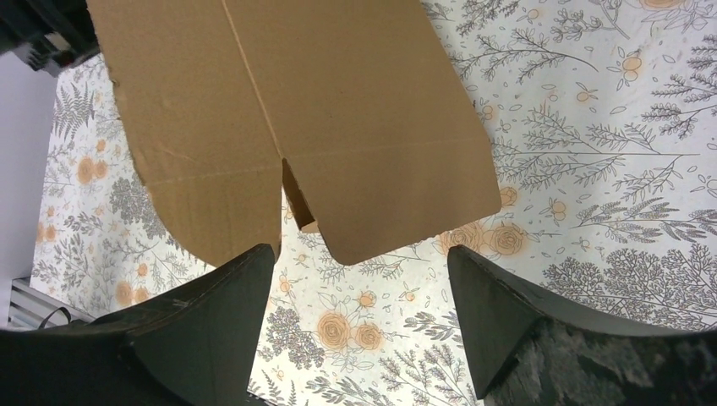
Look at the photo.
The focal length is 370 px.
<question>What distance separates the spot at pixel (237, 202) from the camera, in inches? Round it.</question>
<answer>6 inches</answer>
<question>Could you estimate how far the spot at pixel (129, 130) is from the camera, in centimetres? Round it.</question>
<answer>14 centimetres</answer>
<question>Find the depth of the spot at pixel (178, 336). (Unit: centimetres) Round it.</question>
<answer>8 centimetres</answer>
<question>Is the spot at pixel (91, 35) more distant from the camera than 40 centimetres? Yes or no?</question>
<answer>no</answer>
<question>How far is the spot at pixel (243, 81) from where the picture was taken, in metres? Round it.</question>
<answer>0.18 metres</answer>
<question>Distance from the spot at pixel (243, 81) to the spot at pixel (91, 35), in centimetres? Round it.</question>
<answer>14 centimetres</answer>
